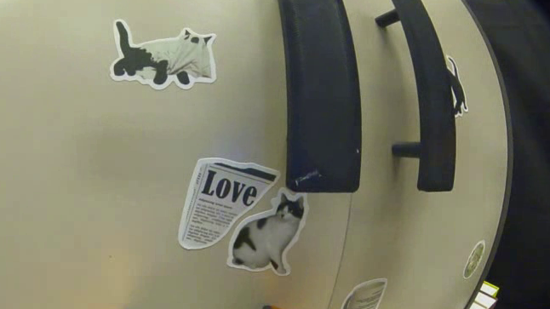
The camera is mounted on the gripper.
From the camera, how far is the spot at (170, 147)?
Options: 0.124 meters | 0.060 meters
0.124 meters
Where along the depth axis is the spot at (279, 254), counting from the camera?
Options: 0.146 meters | 0.092 meters
0.146 meters
Estimate depth: the spot at (146, 170).
Options: 0.078 meters | 0.119 meters
0.119 meters
